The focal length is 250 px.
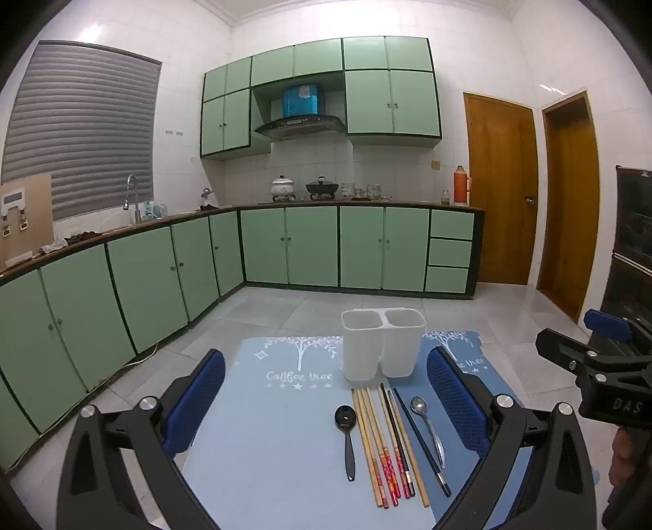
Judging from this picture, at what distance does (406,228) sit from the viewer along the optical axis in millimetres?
1887

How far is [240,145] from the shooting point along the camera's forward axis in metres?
2.071

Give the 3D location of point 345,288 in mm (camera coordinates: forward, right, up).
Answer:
(2184, 170, -99)

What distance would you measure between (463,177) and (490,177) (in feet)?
1.997

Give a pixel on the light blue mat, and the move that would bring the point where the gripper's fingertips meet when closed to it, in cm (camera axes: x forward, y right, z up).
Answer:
[261,428], offset (21.1, -10.5, -21.0)

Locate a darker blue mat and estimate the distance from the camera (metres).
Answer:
(469, 351), 0.509 metres

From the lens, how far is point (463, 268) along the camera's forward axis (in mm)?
1863

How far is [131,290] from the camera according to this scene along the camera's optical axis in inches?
43.81

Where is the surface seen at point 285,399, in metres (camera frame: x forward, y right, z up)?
(0.410, -0.074, -0.221)

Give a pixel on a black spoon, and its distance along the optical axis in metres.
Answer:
(347, 432), 0.330 metres

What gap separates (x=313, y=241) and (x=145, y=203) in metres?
1.522

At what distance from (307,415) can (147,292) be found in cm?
136.2

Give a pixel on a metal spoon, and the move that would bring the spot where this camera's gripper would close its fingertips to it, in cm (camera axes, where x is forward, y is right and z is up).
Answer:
(428, 428), offset (19.7, 16.6, -21.0)

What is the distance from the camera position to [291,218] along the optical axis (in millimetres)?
2093

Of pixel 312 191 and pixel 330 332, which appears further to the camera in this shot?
pixel 312 191

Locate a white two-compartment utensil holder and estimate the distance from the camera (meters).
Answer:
[382,343], 0.434 meters

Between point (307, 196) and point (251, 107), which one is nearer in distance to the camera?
point (251, 107)

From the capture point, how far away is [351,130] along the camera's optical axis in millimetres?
1809

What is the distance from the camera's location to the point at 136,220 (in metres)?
1.457

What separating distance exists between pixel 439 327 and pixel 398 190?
1409 mm

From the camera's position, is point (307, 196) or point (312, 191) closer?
point (312, 191)

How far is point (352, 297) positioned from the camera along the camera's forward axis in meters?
2.121
